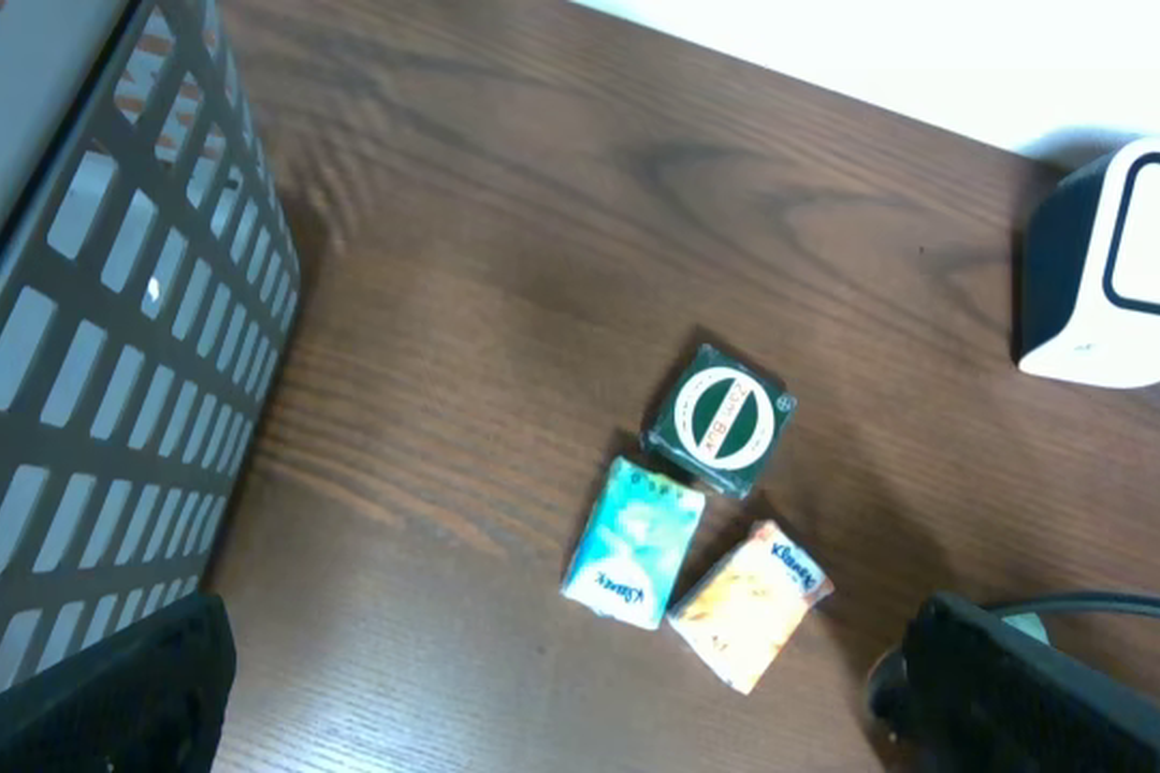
I'm curious, is the mint packet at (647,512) wider than 0.073 m? Answer: no
Horizontally speaking, does the white barcode scanner need to move left or right to be in the middle of the image? Answer: left
For a robot that picked up the mint packet, which way would it carry it to reach the white barcode scanner, left or right in the frame? Answer: right
For reaching the mint packet, does the white barcode scanner go up or down in the picture? Answer: down
